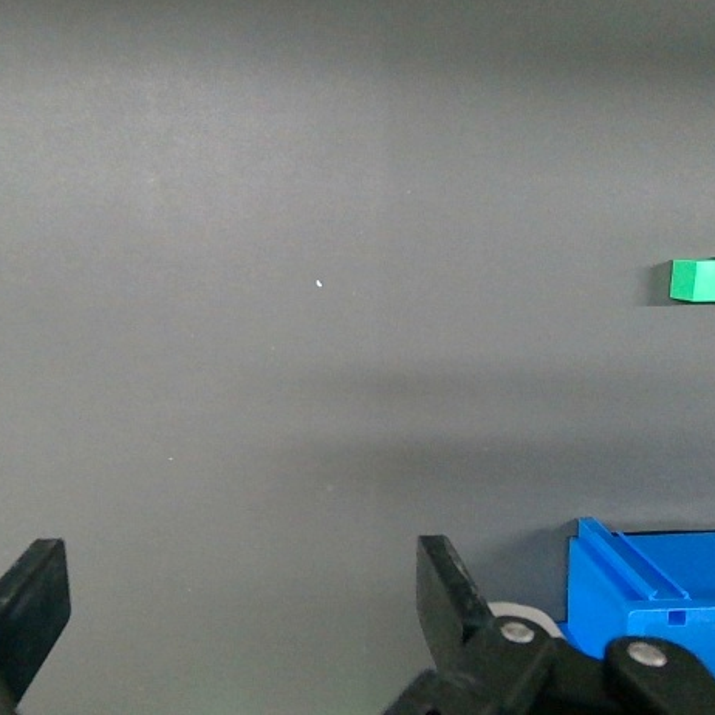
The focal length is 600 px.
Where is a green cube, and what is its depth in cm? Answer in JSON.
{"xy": [708, 280], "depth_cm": 51.1}
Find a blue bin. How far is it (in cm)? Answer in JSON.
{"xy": [695, 590], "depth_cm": 49.6}
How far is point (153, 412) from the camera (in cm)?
58.4
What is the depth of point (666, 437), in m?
0.572
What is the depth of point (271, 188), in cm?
54.4
